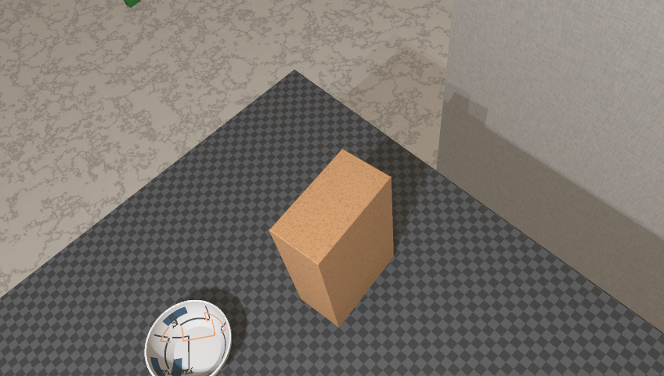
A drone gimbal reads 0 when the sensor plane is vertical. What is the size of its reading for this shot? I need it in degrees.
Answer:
Approximately 58°.
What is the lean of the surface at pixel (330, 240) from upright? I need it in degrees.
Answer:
Approximately 89°.
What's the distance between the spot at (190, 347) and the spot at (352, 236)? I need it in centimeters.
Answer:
Approximately 21.8 centimetres.
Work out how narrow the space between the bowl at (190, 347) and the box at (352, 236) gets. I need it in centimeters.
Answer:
Approximately 7.0 centimetres.
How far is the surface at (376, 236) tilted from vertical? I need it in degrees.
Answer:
Approximately 0°.
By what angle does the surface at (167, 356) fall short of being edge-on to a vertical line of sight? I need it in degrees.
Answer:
Approximately 43°.
